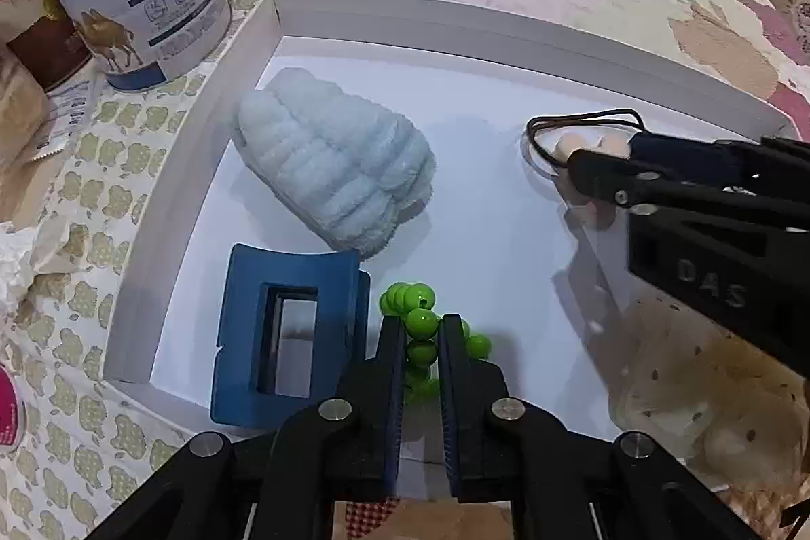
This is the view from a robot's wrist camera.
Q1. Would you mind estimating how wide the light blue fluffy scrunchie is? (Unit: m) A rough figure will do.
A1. 0.05

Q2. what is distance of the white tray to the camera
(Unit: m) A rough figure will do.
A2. 0.17

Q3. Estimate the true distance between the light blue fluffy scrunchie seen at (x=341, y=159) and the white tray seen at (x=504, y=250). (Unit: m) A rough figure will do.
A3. 0.08

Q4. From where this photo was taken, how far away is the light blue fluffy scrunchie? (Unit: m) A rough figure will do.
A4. 0.14

